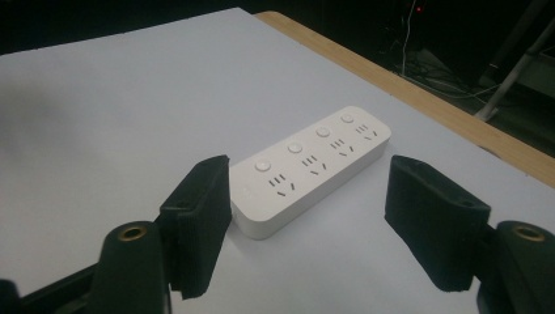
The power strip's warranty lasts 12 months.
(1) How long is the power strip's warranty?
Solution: The power strip's warranty lasts 12 months.
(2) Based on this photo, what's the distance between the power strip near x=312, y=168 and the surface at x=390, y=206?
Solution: Approximately 18.4cm.
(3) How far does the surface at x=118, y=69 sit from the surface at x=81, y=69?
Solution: Approximately 5.1cm.
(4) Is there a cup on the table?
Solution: No, there is no cup on the table.
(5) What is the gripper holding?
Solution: The gripper isn't clearly holding anything; its jaws are open.
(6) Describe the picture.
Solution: A white power strip with a row of round buttons lies on a white surface with a wooden edge, between the open dark jaws of a gripper.
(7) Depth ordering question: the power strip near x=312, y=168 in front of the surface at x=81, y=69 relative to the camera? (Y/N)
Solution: Y.
